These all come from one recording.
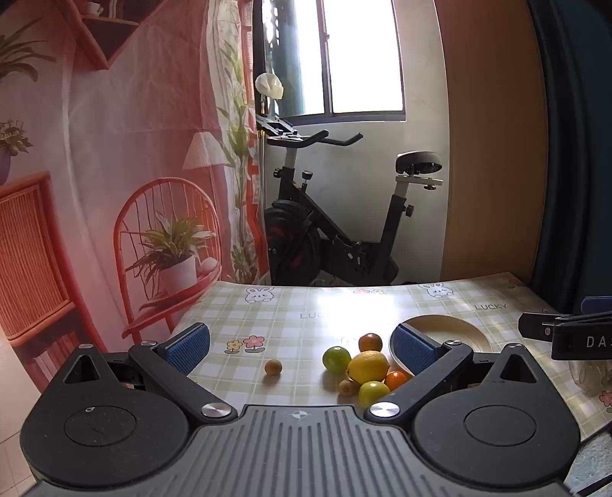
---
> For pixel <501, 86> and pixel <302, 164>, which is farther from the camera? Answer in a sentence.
For pixel <501, 86> versus pixel <302, 164>, the deeper object is pixel <302, 164>.
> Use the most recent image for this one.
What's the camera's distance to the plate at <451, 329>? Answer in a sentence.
Measured from the camera, the plate at <451, 329> is 19.4 inches away.
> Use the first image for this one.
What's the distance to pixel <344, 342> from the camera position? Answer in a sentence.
Pixel <344, 342> is at a depth of 20.4 inches.
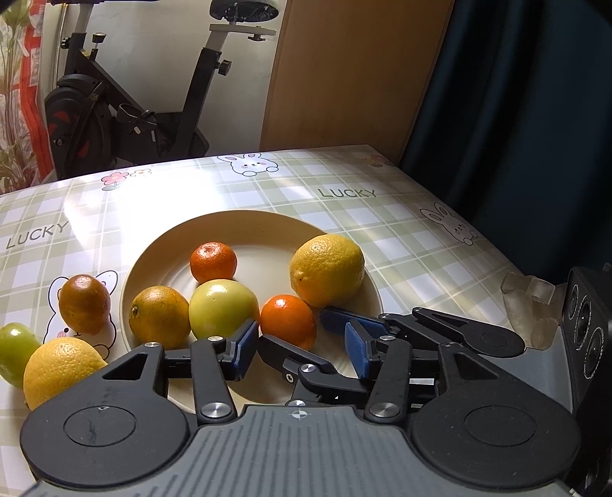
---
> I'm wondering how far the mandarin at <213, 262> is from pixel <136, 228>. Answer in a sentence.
The distance from pixel <136, 228> to the mandarin at <213, 262> is 4.8 inches.
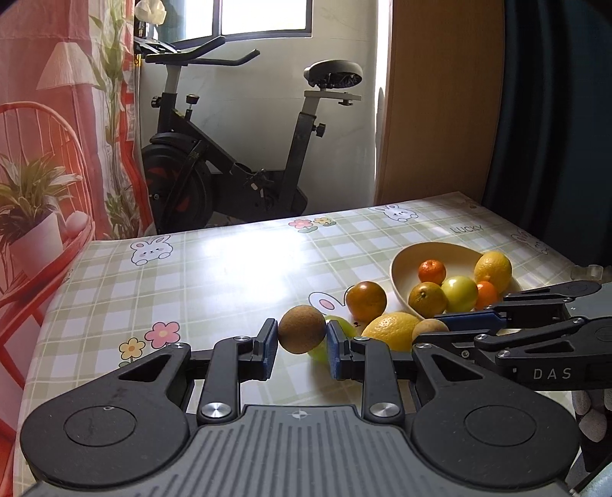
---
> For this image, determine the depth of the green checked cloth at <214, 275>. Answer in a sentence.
The image puts the green checked cloth at <214, 275> at a depth of 14.3 inches.
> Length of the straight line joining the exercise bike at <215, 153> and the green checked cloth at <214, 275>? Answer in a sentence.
The straight-line distance between the exercise bike at <215, 153> and the green checked cloth at <214, 275> is 32.7 inches.
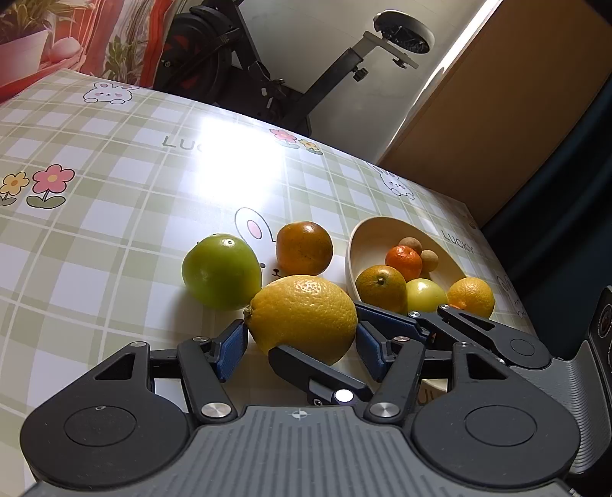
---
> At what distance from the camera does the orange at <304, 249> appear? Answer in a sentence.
The estimated depth of the orange at <304, 249> from the camera is 7.8 inches.
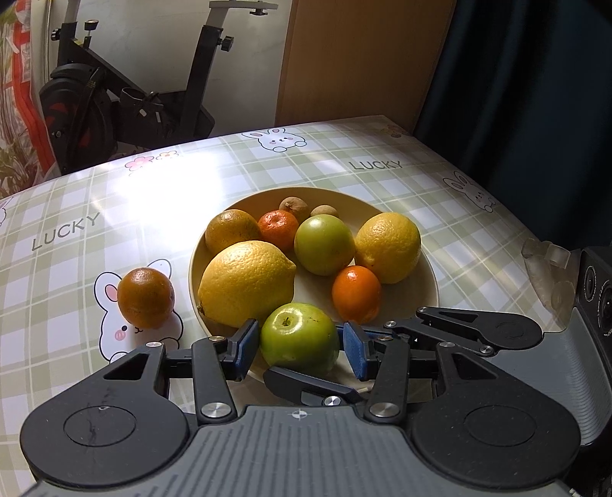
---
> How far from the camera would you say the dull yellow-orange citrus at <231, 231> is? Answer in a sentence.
The camera sees the dull yellow-orange citrus at <231, 231> at a depth of 8.0 inches.
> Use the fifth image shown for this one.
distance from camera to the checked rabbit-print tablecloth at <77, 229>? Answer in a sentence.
From where the picture was taken, the checked rabbit-print tablecloth at <77, 229> is about 9.1 inches away.
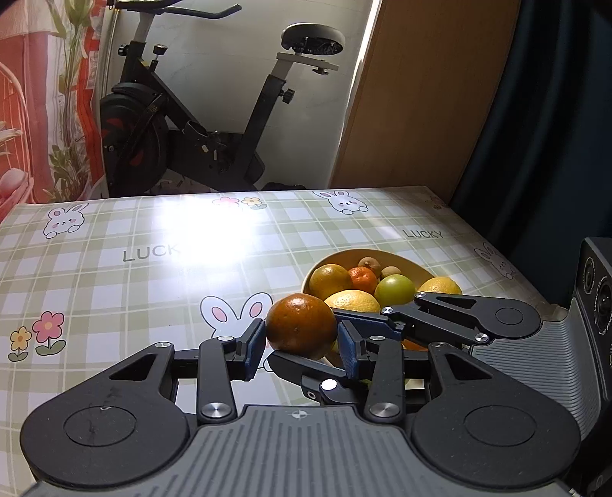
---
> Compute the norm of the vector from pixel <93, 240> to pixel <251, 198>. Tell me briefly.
Straight-line distance, pixel <93, 240> to pixel <251, 198>: 9.6 inches.
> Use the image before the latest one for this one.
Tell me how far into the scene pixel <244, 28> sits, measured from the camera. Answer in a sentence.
The distance between the lens and pixel <244, 28> is 33.4 inches.
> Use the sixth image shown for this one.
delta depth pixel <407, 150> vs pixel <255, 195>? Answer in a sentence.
With pixel <255, 195> set to zero depth, pixel <407, 150> sits at 6.0 inches.
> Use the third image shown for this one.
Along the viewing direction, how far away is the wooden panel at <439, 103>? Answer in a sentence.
The camera sees the wooden panel at <439, 103> at a depth of 22.4 inches.
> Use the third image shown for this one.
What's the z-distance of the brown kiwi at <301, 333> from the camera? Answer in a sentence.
From where the picture was taken, the brown kiwi at <301, 333> is about 5.5 inches away.
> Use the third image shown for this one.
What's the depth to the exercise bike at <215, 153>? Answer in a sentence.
Along the camera's viewing axis, the exercise bike at <215, 153> is 40.8 inches out.
